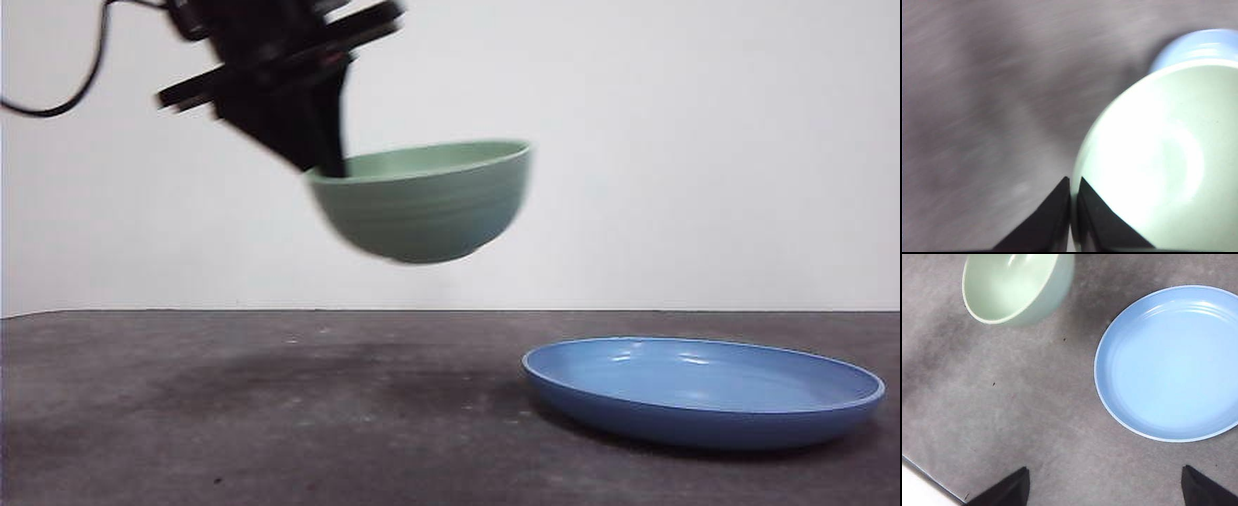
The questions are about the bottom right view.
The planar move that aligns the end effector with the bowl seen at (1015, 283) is 106 millimeters to the left and 74 millimeters up.
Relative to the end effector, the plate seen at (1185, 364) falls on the right.
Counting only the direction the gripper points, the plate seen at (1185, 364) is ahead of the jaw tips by 252 millimeters.
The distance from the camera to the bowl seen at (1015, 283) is 360 millimeters.
